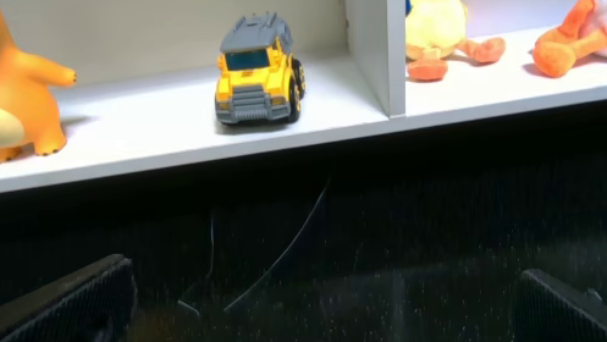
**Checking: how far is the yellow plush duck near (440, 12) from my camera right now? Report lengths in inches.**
Close to 13.1 inches.

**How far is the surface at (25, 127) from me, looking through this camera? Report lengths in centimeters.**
Around 30.6 centimeters.

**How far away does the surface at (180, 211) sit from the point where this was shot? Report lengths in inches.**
It's about 15.4 inches away.

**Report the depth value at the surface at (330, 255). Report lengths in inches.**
I'd say 12.5 inches.

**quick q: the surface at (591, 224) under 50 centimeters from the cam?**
Yes.

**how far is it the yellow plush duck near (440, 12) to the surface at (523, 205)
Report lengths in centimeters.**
Straight line: 17.8 centimeters.

